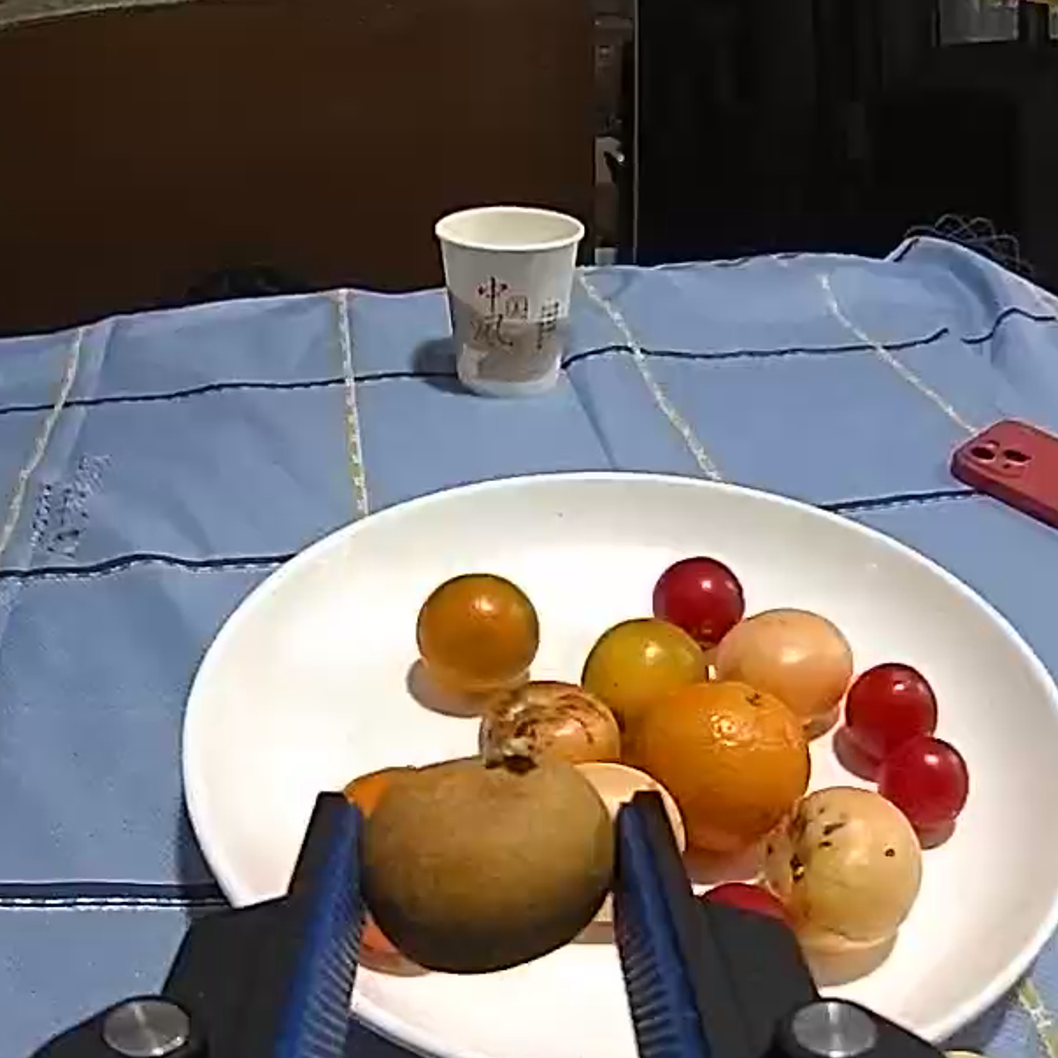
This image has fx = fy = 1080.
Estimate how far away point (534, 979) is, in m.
0.251
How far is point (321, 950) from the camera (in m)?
0.094
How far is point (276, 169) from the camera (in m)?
1.234
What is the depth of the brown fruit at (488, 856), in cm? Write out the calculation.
True span ≈ 2.3 cm
Edges: (488, 762), (488, 971)
Apparent span = 971 - 762 = 209 px
Distance from the camera = focal length × true span / apparent span = 1080 × 2.3 / 209 = 11.9 cm
